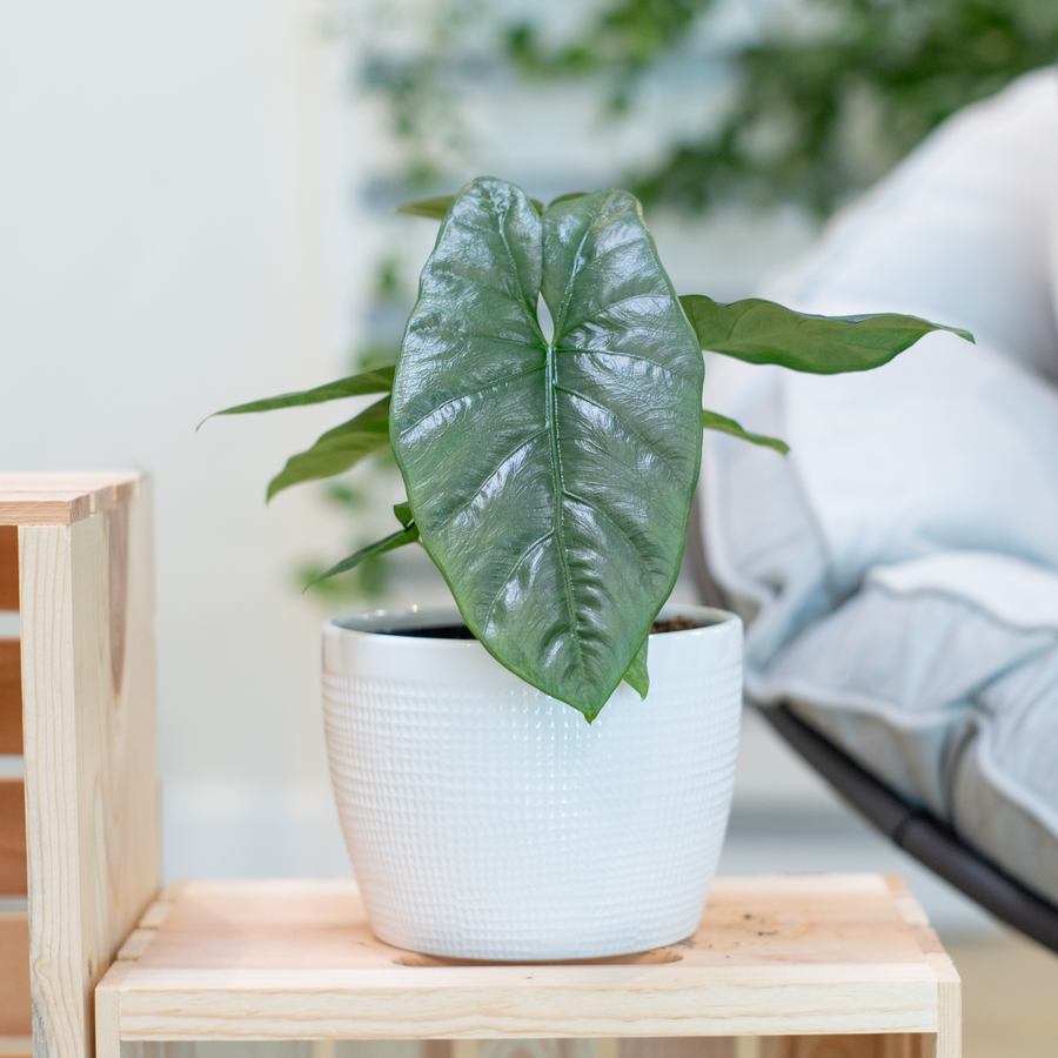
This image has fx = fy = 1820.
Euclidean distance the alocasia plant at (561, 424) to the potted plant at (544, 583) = 0.052 metres.
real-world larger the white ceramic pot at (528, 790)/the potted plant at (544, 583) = The potted plant.
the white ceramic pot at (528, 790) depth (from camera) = 0.604 metres.
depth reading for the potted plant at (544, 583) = 0.563 metres.
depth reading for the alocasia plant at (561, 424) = 0.578 metres.
